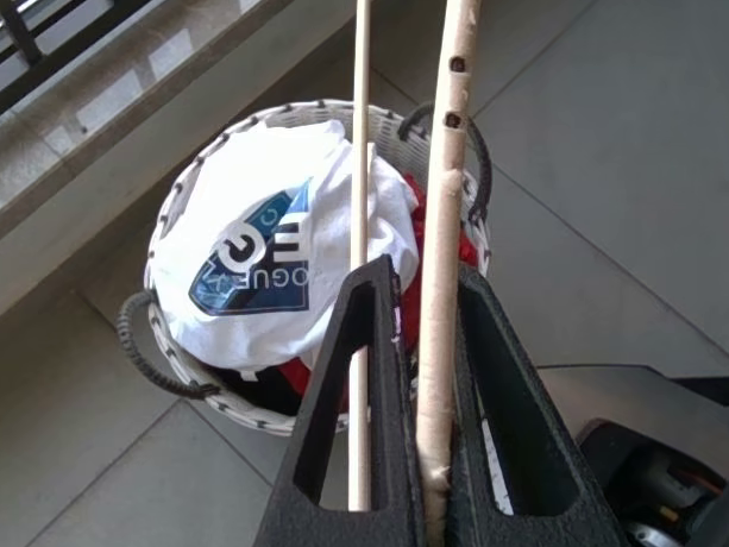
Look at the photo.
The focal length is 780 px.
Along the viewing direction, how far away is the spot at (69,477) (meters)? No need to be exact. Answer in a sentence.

It's about 1.05 m away.

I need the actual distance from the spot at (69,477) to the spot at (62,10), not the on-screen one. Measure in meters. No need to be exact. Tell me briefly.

Close to 0.61 m.

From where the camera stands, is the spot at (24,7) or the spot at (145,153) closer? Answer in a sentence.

The spot at (24,7) is the nearer one.

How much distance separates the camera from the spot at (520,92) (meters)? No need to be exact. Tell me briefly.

1.31 m.

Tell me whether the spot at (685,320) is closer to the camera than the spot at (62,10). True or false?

false

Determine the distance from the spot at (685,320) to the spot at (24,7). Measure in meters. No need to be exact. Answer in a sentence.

The distance is about 1.00 m.

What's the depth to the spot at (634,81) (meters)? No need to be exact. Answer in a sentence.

It's 1.33 m away.

